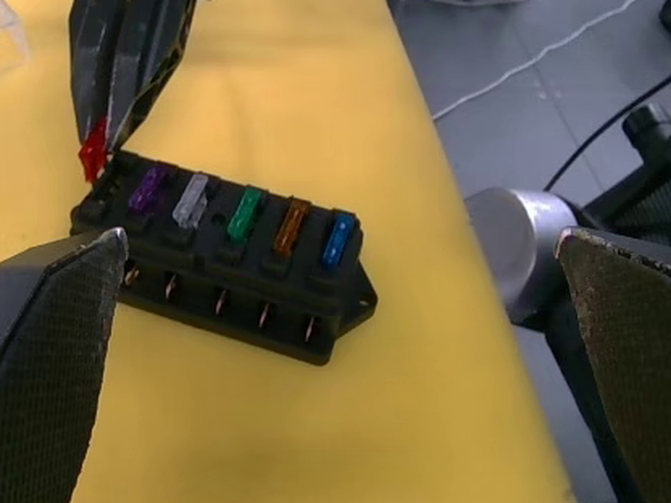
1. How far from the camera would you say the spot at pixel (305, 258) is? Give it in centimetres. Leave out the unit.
19.8
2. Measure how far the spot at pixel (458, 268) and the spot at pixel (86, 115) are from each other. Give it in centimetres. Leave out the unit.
14.3
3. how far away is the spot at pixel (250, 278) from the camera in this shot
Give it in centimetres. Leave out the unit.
19.3
